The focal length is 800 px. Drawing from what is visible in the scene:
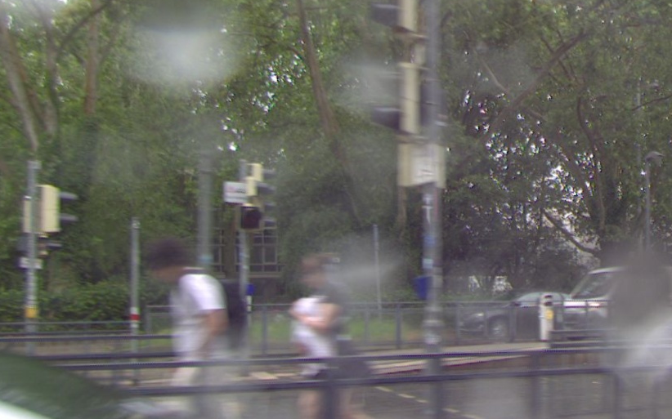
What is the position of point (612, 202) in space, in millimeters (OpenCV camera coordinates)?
(12584, -405, 35304)

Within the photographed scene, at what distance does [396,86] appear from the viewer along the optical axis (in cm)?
689

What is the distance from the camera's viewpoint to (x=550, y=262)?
3604 centimetres

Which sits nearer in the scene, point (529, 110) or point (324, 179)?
point (324, 179)

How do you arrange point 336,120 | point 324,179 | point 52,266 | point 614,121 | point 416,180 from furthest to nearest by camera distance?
1. point 336,120
2. point 324,179
3. point 614,121
4. point 52,266
5. point 416,180

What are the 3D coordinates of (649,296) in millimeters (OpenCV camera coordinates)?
(8749, 2289, 21364)

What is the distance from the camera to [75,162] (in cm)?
2769

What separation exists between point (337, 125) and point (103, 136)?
30.0 feet

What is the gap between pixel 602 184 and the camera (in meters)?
35.6

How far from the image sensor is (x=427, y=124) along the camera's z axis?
7.12 meters

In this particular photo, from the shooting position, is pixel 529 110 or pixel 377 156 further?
pixel 529 110

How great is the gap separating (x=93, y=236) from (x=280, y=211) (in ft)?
24.0

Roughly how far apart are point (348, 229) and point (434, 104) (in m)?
23.8

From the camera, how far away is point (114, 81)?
51468 mm

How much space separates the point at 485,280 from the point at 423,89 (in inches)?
1127

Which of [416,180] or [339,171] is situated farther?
[339,171]

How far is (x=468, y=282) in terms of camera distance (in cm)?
3177

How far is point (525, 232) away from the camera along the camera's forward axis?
32.4m

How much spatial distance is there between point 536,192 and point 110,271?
1631 cm

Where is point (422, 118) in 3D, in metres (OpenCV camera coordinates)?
(0.76, -0.76, 7.11)

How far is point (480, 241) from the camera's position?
32.8 meters

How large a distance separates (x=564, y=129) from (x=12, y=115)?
21312mm

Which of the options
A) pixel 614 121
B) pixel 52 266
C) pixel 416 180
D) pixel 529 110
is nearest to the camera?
pixel 416 180
